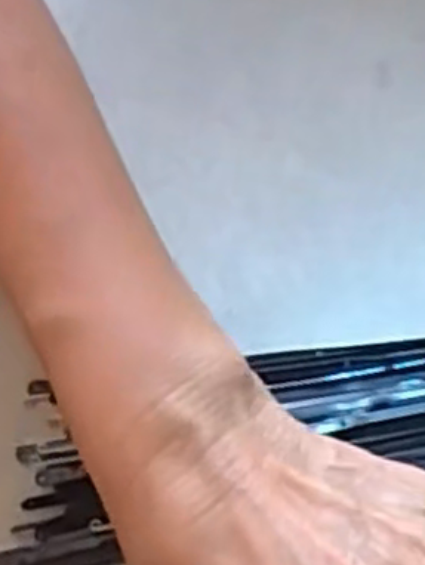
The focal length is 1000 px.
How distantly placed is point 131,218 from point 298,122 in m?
0.110

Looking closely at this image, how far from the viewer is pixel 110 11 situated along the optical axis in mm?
382

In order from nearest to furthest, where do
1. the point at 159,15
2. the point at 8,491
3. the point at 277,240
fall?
1. the point at 8,491
2. the point at 277,240
3. the point at 159,15

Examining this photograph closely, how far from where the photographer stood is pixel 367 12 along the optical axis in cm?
38.1

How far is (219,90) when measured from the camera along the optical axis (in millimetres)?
373

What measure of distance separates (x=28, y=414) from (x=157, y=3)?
0.169 meters

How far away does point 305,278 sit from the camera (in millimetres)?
334

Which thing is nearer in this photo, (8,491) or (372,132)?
(8,491)

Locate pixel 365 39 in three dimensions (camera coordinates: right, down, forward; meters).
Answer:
(0.058, -0.093, 0.376)

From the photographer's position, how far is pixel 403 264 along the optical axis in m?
0.339

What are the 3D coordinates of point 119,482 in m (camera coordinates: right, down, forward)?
(-0.023, 0.049, 0.250)

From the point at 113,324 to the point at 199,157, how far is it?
121mm

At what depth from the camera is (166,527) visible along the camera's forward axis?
0.243 meters

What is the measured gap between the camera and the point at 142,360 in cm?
25.4

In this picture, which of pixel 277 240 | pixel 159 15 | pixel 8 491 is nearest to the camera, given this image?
pixel 8 491

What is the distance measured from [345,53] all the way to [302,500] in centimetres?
19.6

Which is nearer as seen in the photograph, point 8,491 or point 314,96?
point 8,491

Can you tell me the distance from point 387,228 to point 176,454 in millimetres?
136

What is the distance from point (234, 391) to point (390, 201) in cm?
12.4

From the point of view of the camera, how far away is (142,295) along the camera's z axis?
0.870 ft

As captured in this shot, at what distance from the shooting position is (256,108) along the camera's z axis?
14.56 inches

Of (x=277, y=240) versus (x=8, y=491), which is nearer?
(x=8, y=491)

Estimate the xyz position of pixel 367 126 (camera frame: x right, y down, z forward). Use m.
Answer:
(0.057, -0.057, 0.363)
